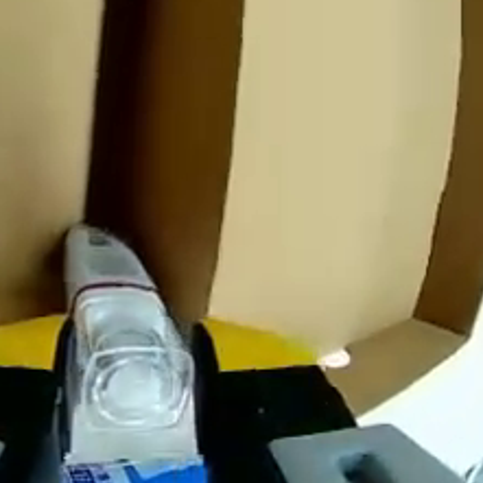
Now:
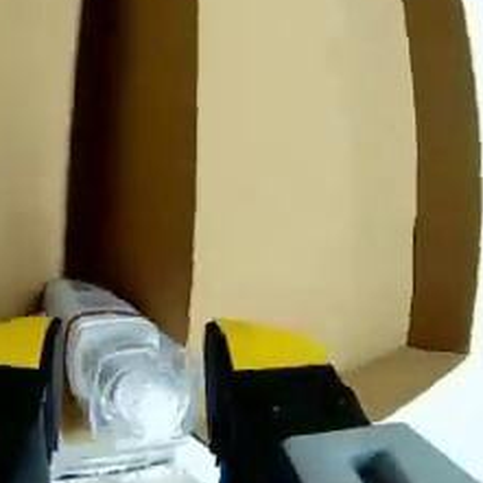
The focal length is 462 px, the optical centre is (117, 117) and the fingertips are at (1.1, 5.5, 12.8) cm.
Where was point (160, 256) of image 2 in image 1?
[186, 210]
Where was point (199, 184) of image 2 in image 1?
[235, 149]
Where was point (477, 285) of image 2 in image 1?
out of view
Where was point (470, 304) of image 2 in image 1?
[481, 287]
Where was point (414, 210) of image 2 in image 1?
[443, 180]
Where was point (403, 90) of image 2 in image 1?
[450, 51]
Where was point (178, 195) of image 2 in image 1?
[210, 155]
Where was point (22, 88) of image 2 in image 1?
[49, 15]
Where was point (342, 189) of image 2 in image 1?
[383, 159]
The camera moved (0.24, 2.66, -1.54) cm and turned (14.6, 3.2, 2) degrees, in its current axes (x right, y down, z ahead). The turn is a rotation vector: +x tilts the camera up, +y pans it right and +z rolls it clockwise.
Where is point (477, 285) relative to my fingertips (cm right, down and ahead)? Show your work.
In image 1: out of view, so can't triangulate
Depth by eye ≈ 16.7 cm
Right of the camera ≈ 17.9 cm
Down from the camera ≈ 8.4 cm
From the fingertips = (right, down, depth) − fingertips = (17.9, 8.4, 16.7) − (1.1, 5.5, 12.8) = (16.8, 2.9, 3.9) cm
Between the fingers? no
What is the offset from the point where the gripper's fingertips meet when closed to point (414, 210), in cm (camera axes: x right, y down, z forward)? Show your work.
In image 1: (443, 180)
Lens distortion: too large to triangulate
Depth by eye ≈ 20.3 cm
Right of the camera ≈ 15.5 cm
Down from the camera ≈ 4.9 cm
From the fingertips = (right, down, depth) − fingertips = (15.5, 4.9, 20.3) − (1.1, 5.5, 12.8) = (14.4, -0.6, 7.5) cm
Between the fingers? no
